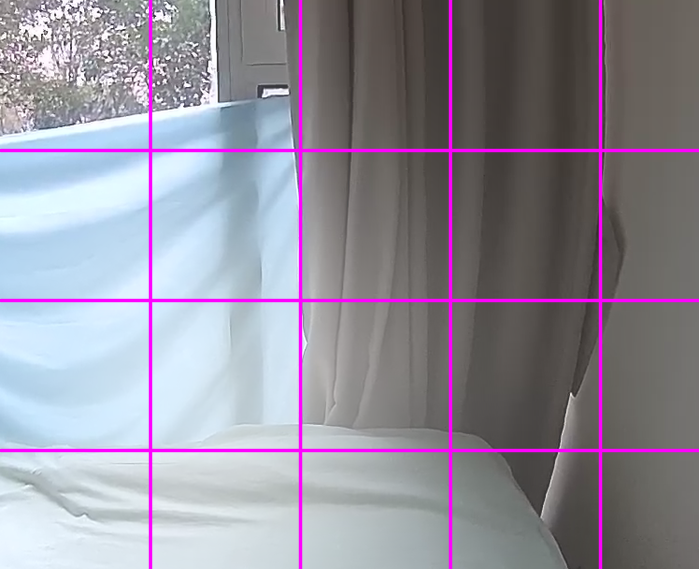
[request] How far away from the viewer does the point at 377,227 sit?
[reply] Roughly 92.8 cm
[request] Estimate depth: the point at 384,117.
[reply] Roughly 87.1 cm
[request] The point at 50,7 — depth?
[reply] Roughly 102.6 cm
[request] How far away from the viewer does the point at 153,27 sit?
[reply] Roughly 107.8 cm
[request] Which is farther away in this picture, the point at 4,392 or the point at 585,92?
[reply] The point at 4,392
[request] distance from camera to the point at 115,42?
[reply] Roughly 107.1 cm
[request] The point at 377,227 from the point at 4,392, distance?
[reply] Roughly 89.7 cm
